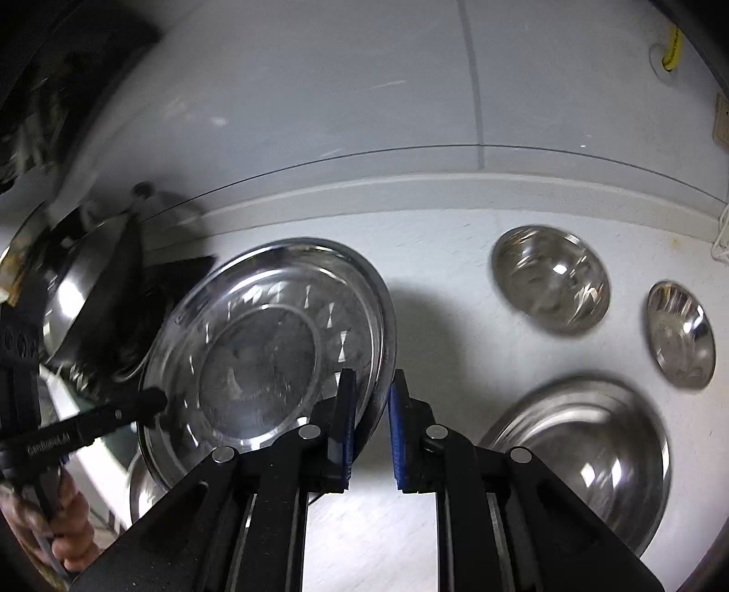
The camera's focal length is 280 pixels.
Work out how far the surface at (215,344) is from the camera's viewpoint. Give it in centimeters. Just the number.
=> 18.6
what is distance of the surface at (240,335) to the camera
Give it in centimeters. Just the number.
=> 18.3
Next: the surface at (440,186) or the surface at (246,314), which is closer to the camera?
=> surface at (246,314)
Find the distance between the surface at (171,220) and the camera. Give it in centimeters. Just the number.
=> 52.1
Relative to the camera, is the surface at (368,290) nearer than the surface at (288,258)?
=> yes
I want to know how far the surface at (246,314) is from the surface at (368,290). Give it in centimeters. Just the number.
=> 9.3
